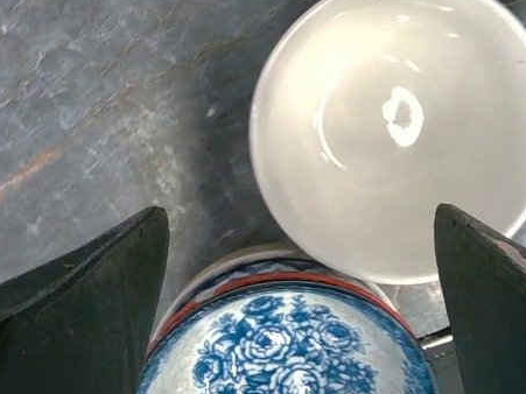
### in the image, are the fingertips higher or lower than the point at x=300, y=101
lower

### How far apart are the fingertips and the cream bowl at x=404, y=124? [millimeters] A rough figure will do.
106 mm

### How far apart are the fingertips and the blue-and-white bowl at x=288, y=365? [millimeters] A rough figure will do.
112 mm

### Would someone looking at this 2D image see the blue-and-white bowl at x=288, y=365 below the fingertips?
yes

